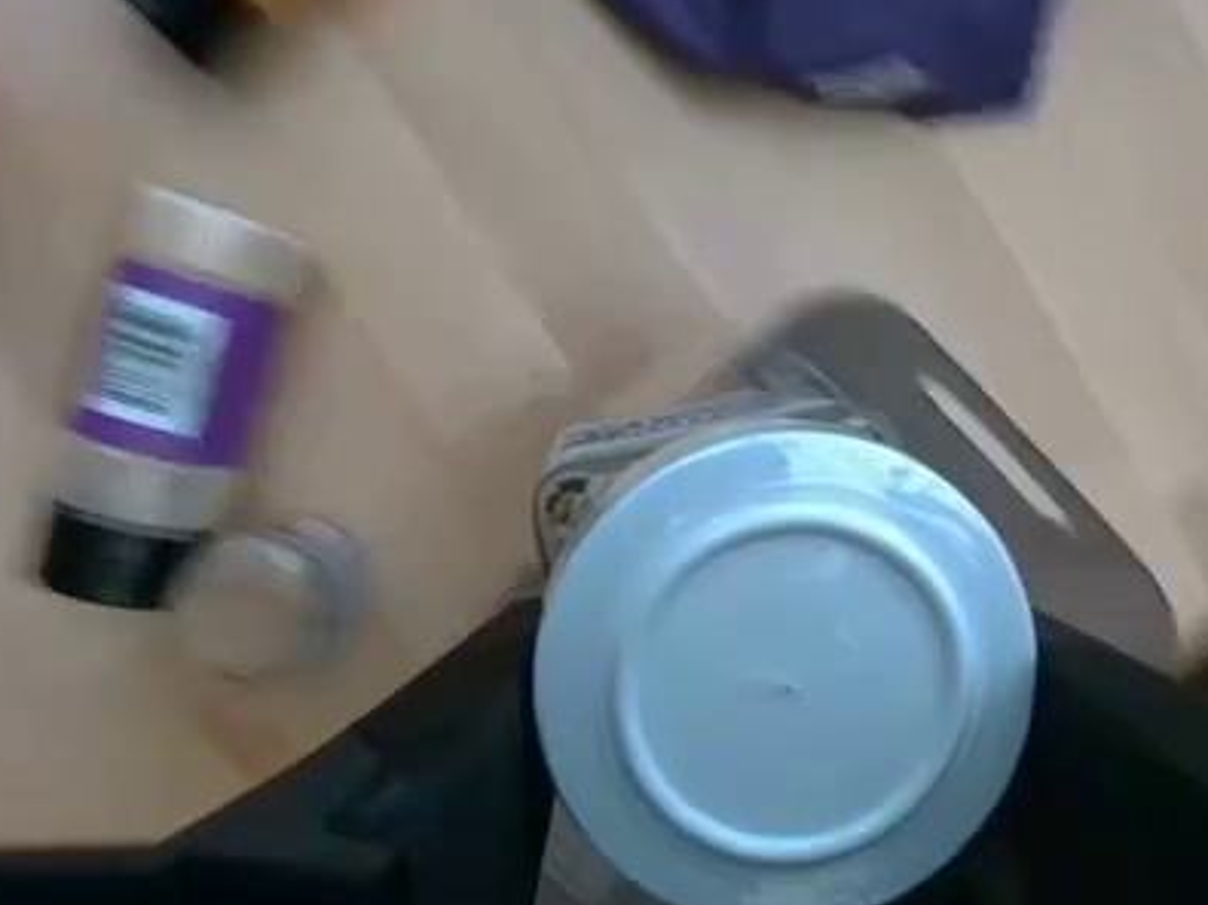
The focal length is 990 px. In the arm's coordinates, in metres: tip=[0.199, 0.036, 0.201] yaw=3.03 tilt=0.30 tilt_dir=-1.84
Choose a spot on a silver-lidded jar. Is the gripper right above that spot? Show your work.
Silver-lidded jar: at (781, 671)
Going straight down, the gripper lands at: (782, 643)
Gap right in the image ≈ -0.005 m
Gap up in the image ≈ 0.005 m, after correcting for the viewing angle (in raw pixels, the point is below the landing spot)
Image right, in the arm's axes = (cos(yaw), sin(yaw)) = (cos(3.03), sin(3.03)) = (-0.994, 0.111)
Image up, in the arm's axes = (-sin(yaw), cos(yaw)) = (-0.111, -0.994)
Move = gap right × image right + gap up × image up = -0.005 × (-0.994, 0.111) + 0.005 × (-0.111, -0.994) = (0.004, -0.006) m
New position = tip + move = (0.199, 0.036) + (0.004, -0.006) = (0.203, 0.030) m
Length of the move = √(0.004² + (-0.006)²) = 0.007 m
Lined up (within 0.02 m)? 0.007 < 0.02, so yes
